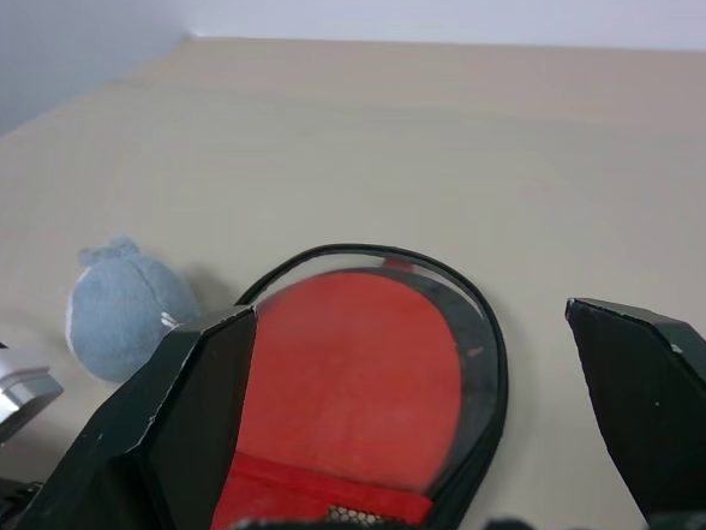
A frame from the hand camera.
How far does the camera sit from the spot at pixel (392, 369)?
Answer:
About 0.258 m
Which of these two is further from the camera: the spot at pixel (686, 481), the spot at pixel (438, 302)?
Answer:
The spot at pixel (438, 302)
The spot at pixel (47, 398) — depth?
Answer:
About 0.209 m
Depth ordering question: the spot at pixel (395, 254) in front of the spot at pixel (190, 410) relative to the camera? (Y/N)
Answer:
N
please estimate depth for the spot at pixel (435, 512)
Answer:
About 0.200 m
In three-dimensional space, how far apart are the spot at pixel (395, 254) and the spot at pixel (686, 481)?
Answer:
About 0.263 m
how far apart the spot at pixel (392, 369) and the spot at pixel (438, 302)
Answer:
About 0.054 m
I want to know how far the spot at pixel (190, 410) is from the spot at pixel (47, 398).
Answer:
About 0.185 m
